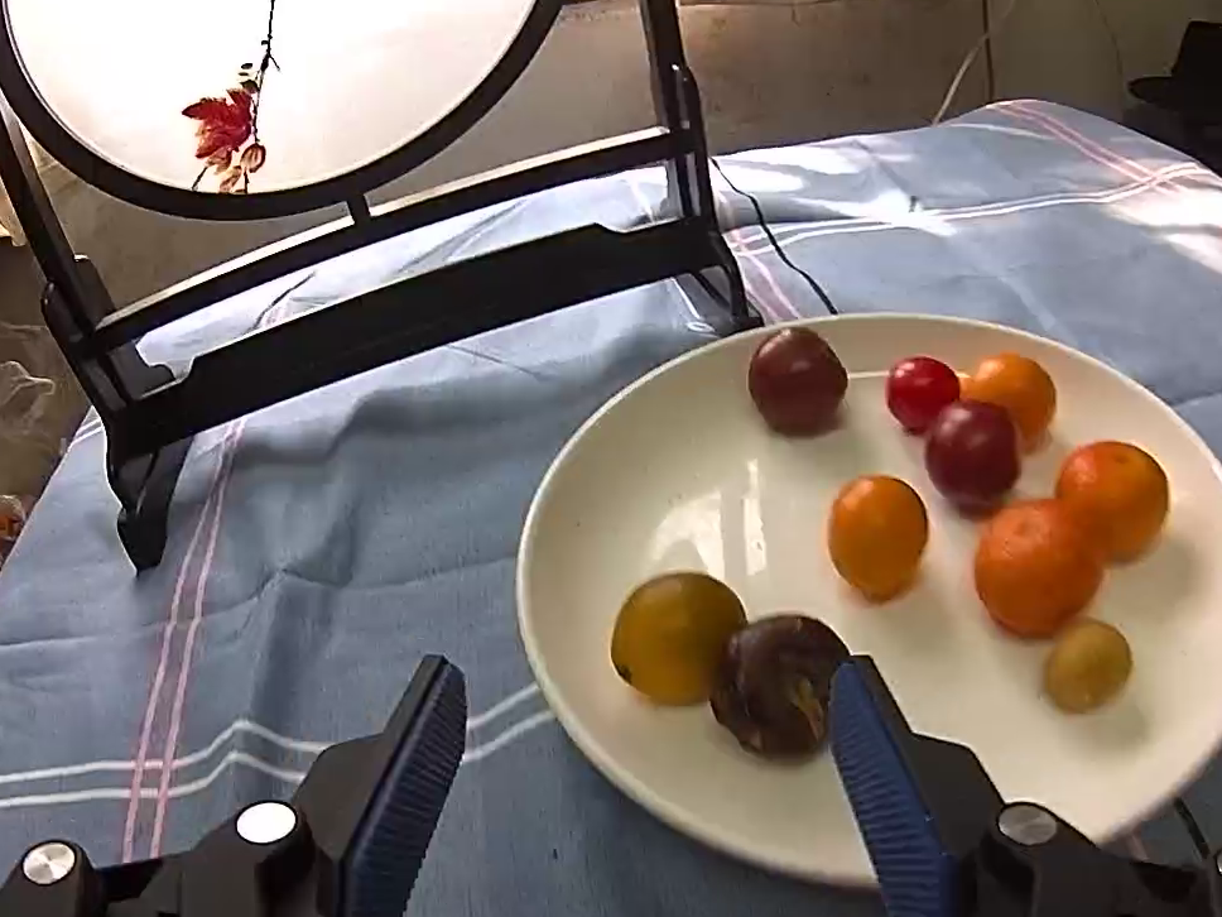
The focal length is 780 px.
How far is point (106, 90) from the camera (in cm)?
26.6
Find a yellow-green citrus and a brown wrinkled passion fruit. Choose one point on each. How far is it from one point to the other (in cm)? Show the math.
Yellow-green citrus: pixel (677, 637), depth ≈ 21.8 cm
Brown wrinkled passion fruit: pixel (778, 687), depth ≈ 20.0 cm
Gap in the image plane ≈ 2.8 cm
Depth gap = 21.8 - 20.0 = 1.8 cm
Straight-line distance = √(gap in the image plane² + depth gap²) = √(2.8² + 1.8²) = 3.3 cm
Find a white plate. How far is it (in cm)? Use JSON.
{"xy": [658, 763], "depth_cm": 20.3}
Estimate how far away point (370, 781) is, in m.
0.086
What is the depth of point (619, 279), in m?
0.407
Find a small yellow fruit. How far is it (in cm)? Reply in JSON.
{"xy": [1087, 665], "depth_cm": 19.2}
